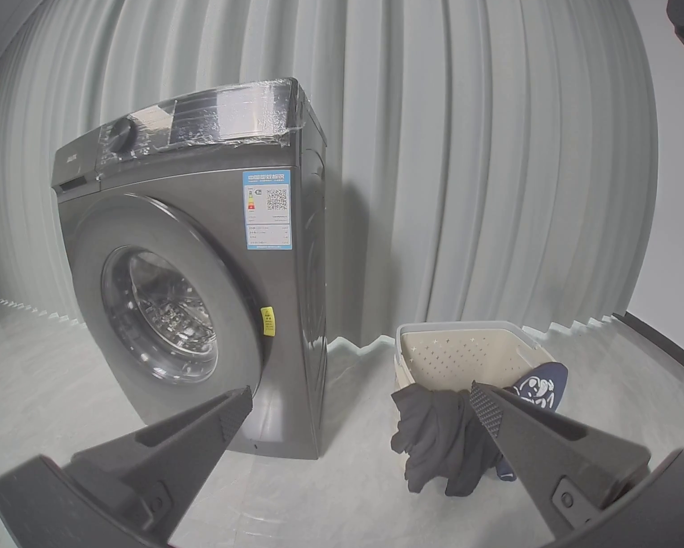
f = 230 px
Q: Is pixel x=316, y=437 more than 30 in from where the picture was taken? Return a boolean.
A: False
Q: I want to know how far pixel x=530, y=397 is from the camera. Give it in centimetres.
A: 34.7
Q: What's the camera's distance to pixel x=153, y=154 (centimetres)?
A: 26.7
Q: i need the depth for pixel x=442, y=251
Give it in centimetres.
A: 92.4
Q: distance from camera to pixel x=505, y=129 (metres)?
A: 0.719
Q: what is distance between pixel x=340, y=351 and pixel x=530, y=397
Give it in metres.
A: 0.773
